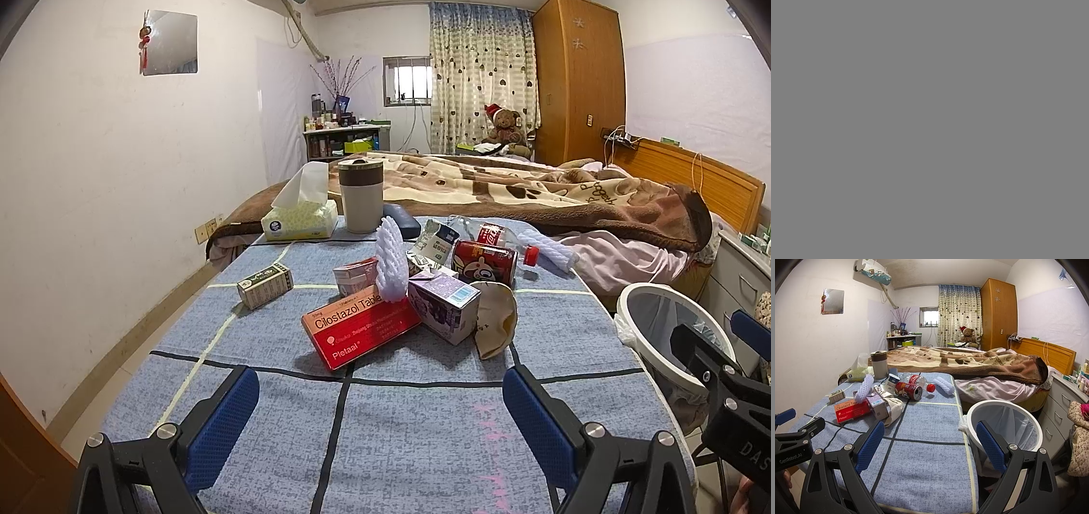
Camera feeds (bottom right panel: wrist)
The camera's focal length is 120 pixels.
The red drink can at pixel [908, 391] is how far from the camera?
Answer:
0.378 metres
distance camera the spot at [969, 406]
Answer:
0.699 metres
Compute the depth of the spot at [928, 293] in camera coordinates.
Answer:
2.237 metres
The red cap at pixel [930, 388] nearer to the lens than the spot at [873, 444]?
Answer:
nope
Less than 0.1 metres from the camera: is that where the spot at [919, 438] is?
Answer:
nope
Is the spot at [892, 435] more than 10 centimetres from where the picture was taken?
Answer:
yep
